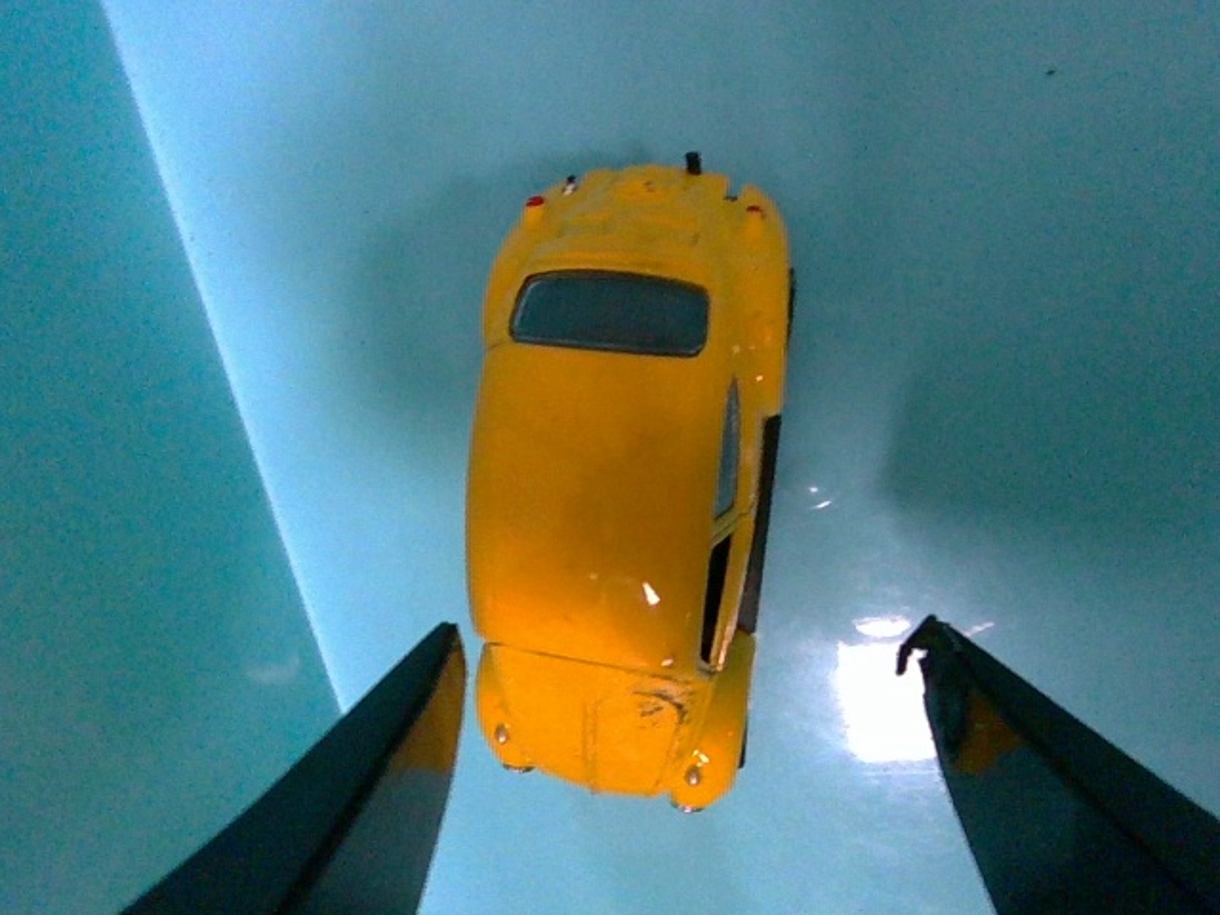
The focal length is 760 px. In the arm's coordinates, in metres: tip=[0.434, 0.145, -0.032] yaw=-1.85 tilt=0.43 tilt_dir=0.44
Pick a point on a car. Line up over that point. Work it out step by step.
Car: at (624, 439)
Where the gripper would land: (676, 628)
Gap right in the image ≈ -0.006 m
Gap up in the image ≈ 0.027 m
Image right, in the arm's axes = (cos(yaw), sin(yaw)) = (cos(-1.85), sin(-1.85)) = (-0.276, -0.961)
Image up, in the arm's axes = (-sin(yaw), cos(yaw)) = (0.961, -0.276)
Move = gap right × image right + gap up × image up = -0.006 × (-0.276, -0.961) + 0.027 × (0.961, -0.276) = (0.028, -0.002) m
Goal = tip + move = (0.434, 0.145) + (0.028, -0.002) = (0.462, 0.143) m
Length of the move = √(0.028² + (-0.002)²) = 0.028 m
Lined up before moving (within 0.02 m)? 0.028 ≥ 0.02, so no
